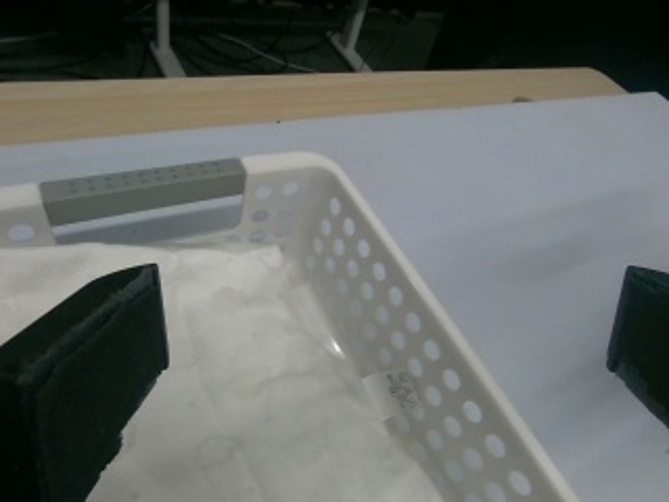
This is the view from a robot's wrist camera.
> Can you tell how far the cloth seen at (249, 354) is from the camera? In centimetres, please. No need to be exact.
21 cm
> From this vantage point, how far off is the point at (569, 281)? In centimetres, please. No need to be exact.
33 cm
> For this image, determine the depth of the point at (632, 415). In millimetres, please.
269 mm
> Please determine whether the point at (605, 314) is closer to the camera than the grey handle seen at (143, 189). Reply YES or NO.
NO
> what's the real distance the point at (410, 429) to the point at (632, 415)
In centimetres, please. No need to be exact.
16 cm
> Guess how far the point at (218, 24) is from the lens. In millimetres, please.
1766 mm
